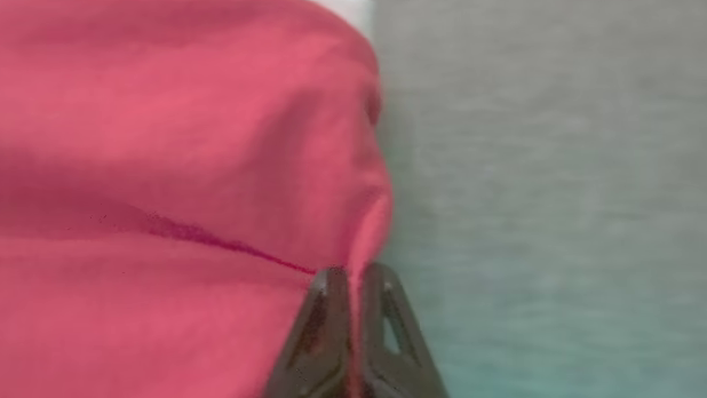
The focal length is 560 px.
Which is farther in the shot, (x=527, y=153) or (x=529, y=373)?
(x=527, y=153)

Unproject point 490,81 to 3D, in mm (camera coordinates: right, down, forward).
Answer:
(37, -32, 156)

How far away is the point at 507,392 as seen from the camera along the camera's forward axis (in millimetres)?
114

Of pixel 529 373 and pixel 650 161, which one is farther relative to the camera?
pixel 650 161

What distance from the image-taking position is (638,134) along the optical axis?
14.6cm

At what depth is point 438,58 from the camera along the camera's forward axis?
0.161 metres

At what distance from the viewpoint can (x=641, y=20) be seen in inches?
6.62

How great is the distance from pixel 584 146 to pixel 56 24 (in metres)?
0.147

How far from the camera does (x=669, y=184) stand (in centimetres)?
13.8

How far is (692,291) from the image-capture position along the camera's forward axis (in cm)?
12.4

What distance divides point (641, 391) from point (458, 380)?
0.037 metres

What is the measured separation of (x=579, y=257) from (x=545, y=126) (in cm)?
3.8

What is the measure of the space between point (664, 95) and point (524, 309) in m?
0.075

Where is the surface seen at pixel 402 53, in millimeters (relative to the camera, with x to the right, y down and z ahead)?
(14, -41, 163)

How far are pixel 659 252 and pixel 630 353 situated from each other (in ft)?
0.086

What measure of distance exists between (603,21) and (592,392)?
0.359ft

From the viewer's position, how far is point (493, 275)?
12.7 cm

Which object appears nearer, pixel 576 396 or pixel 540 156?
pixel 576 396

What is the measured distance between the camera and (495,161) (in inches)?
5.62

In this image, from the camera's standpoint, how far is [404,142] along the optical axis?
0.146 meters

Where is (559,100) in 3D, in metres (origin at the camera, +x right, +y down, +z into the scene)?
(0.055, -0.026, 0.153)
